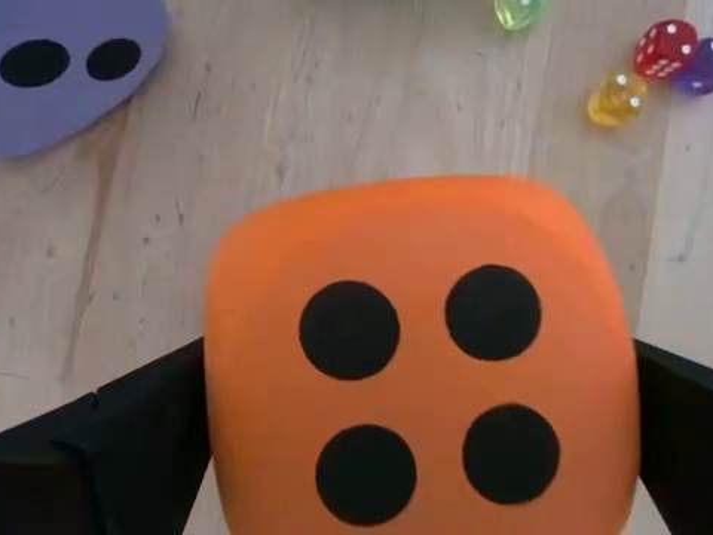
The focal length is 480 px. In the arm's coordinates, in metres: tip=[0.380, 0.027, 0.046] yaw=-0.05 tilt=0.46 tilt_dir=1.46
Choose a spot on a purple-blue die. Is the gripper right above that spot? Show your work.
Purple-blue die: pixel (704, 76)
Spot straight below the gripper: (411, 351)
Error right in the image: about 0.107 m
Error up in the image: about 0.090 m
Image right, in the arm's axes = (cos(yaw), sin(yaw)) = (cos(-0.05), sin(-0.05)) = (0.999, -0.050)
Image up, in the arm's axes = (-sin(yaw), cos(yaw)) = (0.050, 0.999)
Move = error right * image right + error up * image up = 0.107 * (0.999, -0.050) + 0.090 * (0.050, 0.999) = (0.111, 0.085) m
Target = tip + move = (0.380, 0.027) + (0.111, 0.085) = (0.491, 0.112) m
Length of the move = sqrt(0.111^2 + 0.085^2) = 0.140 m
Lined up (within 0.02 m)? 0.140 >= 0.02, so no
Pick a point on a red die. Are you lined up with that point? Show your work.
Red die: pixel (670, 39)
Spot straight below the gripper: (411, 351)
Error right in the image: about 0.094 m
Error up in the image: about 0.102 m
Image right, in the arm's axes = (cos(yaw), sin(yaw)) = (cos(-0.05), sin(-0.05)) = (0.999, -0.050)
Image up, in the arm's axes = (-sin(yaw), cos(yaw)) = (0.050, 0.999)
Move = error right * image right + error up * image up = 0.094 * (0.999, -0.050) + 0.102 * (0.050, 0.999) = (0.099, 0.097) m
Target = tip + move = (0.380, 0.027) + (0.099, 0.097) = (0.479, 0.124) m
Length of the move = sqrt(0.099^2 + 0.097^2) = 0.139 m
Lined up (within 0.02 m)? 0.139 >= 0.02, so no
